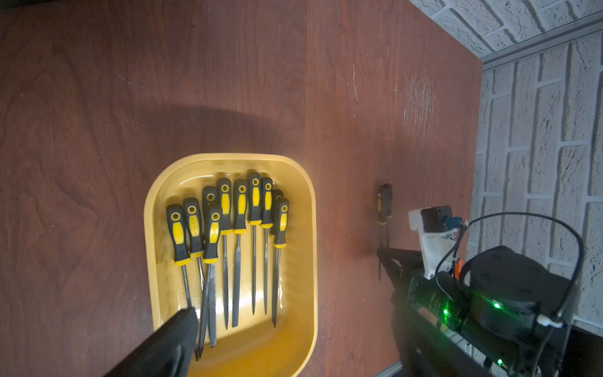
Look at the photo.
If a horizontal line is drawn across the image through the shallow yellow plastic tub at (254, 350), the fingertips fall above it.
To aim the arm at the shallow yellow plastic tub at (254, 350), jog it 0.055m to the left and 0.205m down.
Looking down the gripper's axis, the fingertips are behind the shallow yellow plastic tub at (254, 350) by 0.095m.
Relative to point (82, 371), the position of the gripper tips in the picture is higher.
